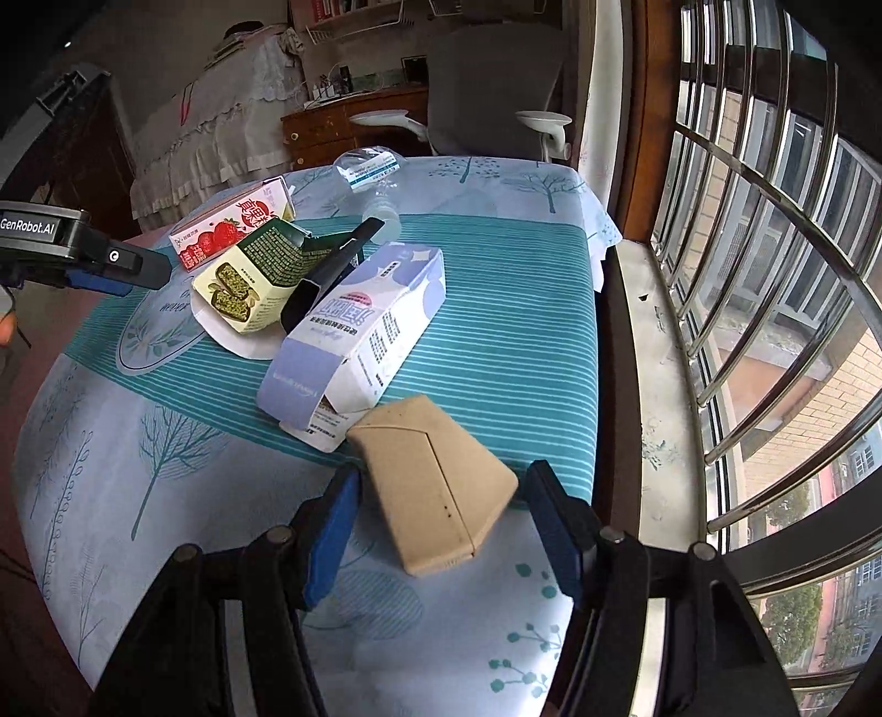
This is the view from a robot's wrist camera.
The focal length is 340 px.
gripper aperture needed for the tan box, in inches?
1.5 in

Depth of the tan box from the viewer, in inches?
3.9 in

